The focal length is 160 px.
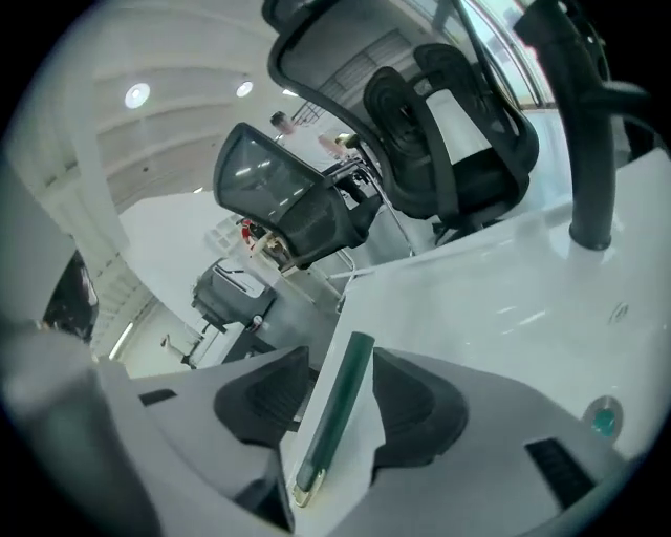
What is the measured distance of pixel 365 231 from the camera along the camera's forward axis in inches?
25.77

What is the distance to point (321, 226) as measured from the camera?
686 millimetres

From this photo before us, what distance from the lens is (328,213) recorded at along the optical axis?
0.63m

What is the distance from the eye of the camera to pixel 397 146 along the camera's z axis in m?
0.36

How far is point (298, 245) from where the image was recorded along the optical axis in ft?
2.79

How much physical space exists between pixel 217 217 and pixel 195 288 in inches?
91.29

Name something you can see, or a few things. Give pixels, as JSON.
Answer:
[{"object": "black upright handle", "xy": [592, 156]}, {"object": "squeegee", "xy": [338, 410]}, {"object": "table", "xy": [503, 305]}]

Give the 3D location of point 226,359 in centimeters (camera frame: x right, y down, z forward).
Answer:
(-51.4, 42.1, 60.0)

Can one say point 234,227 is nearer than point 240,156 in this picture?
No

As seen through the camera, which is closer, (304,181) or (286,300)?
(304,181)

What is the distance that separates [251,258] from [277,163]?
3435 mm

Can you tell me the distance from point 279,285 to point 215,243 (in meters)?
1.79

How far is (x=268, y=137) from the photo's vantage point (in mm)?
377

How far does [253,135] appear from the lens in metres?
0.36

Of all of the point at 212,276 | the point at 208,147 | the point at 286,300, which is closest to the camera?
the point at 212,276

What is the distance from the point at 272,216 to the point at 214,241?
328.4 cm

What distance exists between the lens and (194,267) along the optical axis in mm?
2495

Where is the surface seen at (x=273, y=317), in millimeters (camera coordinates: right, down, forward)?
(-934, 704, 2201)
